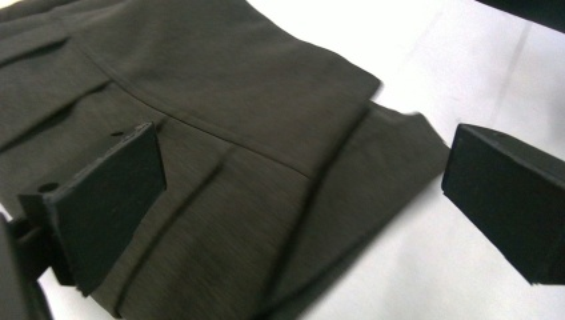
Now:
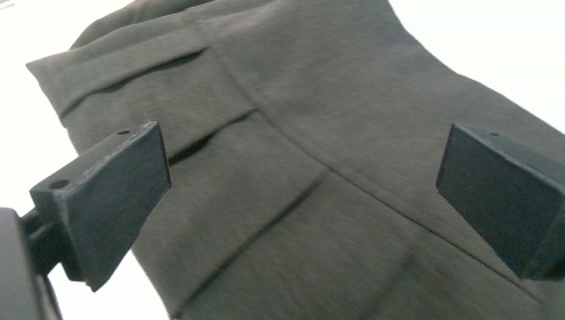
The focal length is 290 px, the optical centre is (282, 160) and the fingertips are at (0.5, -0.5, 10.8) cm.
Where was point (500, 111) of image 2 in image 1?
[320, 61]
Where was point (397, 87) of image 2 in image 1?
[241, 53]
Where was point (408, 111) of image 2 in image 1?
[248, 70]
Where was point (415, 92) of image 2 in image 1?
[256, 56]
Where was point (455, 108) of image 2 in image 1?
[285, 64]
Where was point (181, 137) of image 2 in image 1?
[44, 108]
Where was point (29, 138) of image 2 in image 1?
out of view
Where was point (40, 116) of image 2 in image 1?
out of view
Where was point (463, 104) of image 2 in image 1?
[292, 60]
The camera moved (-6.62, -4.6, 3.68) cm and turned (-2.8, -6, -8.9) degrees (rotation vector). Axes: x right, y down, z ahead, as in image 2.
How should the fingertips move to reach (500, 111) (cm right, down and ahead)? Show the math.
Match in image 1: (320, 61)
Lens distortion: small
With the camera's turn undone = (320, 61) rotated by (2.8, 6, 8.9) degrees = (369, 52)
Shift in x = 369 - 500 = -131 px
Pixels from centre = 369 - 282 = 87 px
Depth = (focal length * move right - pixels from centre * move ahead) / shift = (290 * (-6.62) - 87 * 3.68) / (-131) = (-1919.8 - 320.16) / (-131) = -2239.96 / (-131) = 17.1 cm
Right of the camera = (x - centre x) * depth / focal length = (500 - 282) * 17.1 / 290 = 12.9 cm
Down from the camera = (y - centre y) * depth / focal length = (111 - 160) * 17.1 / 290 = -2.9 cm
From the fingertips = (right, down, depth) - fingertips = (12.9, -2.9, 17.1) - (0.5, -0.5, 10.8) = (12.4, -2.4, 6.3) cm
Is that point where the fingertips would close? no
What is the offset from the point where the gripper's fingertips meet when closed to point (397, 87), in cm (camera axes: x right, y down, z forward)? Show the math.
Match in image 1: (241, 53)
Lens distortion: small
With the camera's turn undone = (241, 53) rotated by (2.8, 6, 8.9) degrees = (289, 35)
Shift in x = 289 - 397 = -108 px
Pixels from centre = 289 - 282 = 7 px
Depth = (focal length * move right - pixels from centre * move ahead) / shift = (290 * (-6.62) - 7 * 3.68) / (-108) = (-1919.8 - 25.76) / (-108) = -1945.56 / (-108) = 18.0 cm
Right of the camera = (x - centre x) * depth / focal length = (397 - 282) * 18.0 / 290 = 7.1 cm
Down from the camera = (y - centre y) * depth / focal length = (87 - 160) * 18.0 / 290 = -4.5 cm
From the fingertips = (right, down, depth) - fingertips = (7.1, -4.5, 18.0) - (0.5, -0.5, 10.8) = (6.6, -4.0, 7.2) cm
Is that point where the fingertips would close? no
